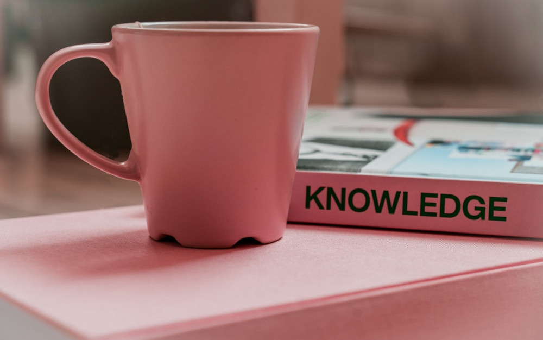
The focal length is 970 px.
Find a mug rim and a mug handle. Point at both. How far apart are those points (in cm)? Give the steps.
Mug rim: at (213, 26), depth ≈ 46.2 cm
Mug handle: at (56, 124), depth ≈ 42.9 cm
Difference across the image ≈ 8.3 cm
Depth difference = 46.2 − 42.9 = 3.3 cm
Total distance = √(difference across the image² + depth difference²) = √(8.3² + 3.3²) = 8.9 cm
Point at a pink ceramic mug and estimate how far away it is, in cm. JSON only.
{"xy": [205, 121], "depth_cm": 41.0}
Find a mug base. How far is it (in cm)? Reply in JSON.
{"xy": [214, 243], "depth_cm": 42.8}
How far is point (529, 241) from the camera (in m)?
0.447
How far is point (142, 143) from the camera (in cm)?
42.7
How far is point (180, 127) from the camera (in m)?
0.413
